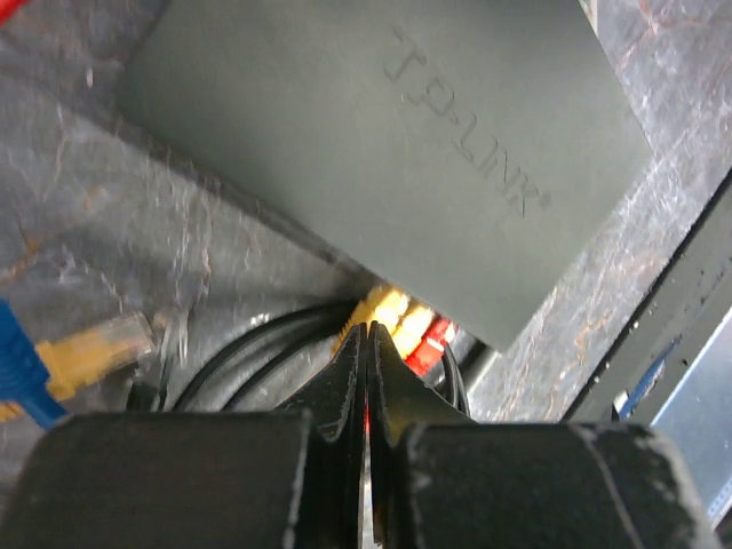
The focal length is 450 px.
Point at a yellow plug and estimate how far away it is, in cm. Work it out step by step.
Position in the image: (77, 360)
Edge pixels: (89, 328), (104, 375)
Apparent span = sqrt((104 - 89)**2 + (375 - 328)**2) = 49 px
Physical span ~ 1.4 cm
Depth = focal length * physical span / apparent span = 450 * 1.4 / 49 = 12.9 cm
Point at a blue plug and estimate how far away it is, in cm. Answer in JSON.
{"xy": [24, 374], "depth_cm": 9.6}
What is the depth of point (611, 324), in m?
0.28
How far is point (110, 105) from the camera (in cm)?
11.0
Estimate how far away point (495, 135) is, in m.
0.14
